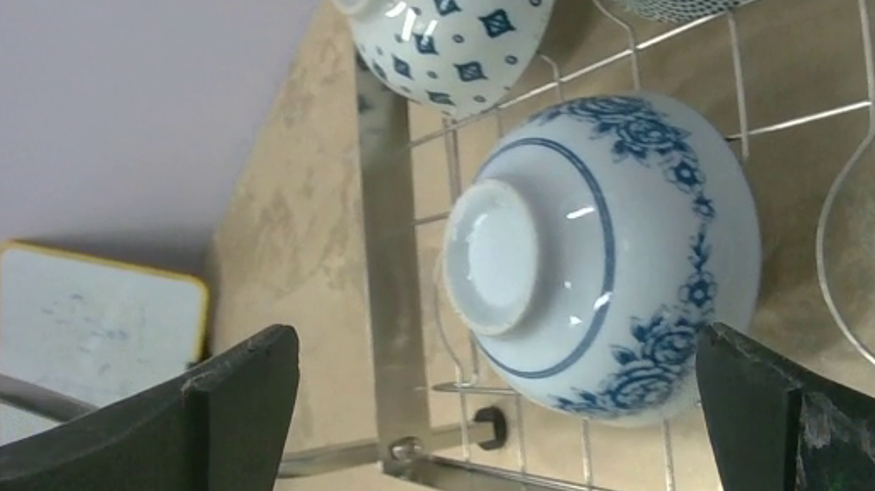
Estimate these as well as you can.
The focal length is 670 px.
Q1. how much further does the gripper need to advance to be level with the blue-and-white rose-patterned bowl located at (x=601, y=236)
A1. In the gripper's forward direction, the gap from the tips to the blue-and-white rose-patterned bowl located at (x=601, y=236) measures 4.2 centimetres.

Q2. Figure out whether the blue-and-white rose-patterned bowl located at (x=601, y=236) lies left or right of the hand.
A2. In this image, the blue-and-white rose-patterned bowl located at (x=601, y=236) sits on the gripper's right.

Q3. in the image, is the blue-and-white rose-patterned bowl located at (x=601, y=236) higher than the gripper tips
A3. Yes.

